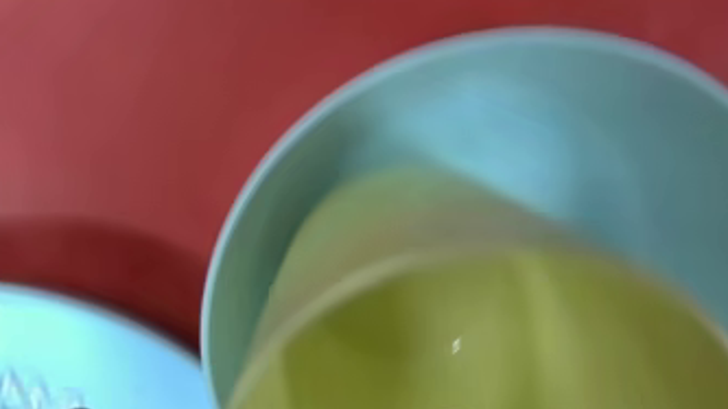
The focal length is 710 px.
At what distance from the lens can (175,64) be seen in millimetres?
168

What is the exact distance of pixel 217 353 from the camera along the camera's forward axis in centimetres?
14.8

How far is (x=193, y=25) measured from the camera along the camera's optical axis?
16.6 cm

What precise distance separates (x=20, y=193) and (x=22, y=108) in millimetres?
22

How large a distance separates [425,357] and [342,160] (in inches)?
2.08

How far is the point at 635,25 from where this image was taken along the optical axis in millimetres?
178

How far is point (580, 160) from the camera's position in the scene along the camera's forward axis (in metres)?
0.18

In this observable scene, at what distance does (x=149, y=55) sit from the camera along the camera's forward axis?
0.548 feet

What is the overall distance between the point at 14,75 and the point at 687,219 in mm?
164

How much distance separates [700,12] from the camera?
179 mm

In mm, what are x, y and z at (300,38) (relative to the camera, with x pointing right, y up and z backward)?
(-16, 40, -170)

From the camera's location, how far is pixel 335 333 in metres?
0.18

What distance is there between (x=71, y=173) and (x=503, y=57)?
10.9cm

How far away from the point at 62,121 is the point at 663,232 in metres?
0.15

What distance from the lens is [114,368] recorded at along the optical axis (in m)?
0.18

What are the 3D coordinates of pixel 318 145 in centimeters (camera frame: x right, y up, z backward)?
(-1.1, 1.3, -15.9)

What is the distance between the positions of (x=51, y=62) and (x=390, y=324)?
0.11m

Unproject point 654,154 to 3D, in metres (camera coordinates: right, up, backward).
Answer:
(0.065, 0.012, -0.172)
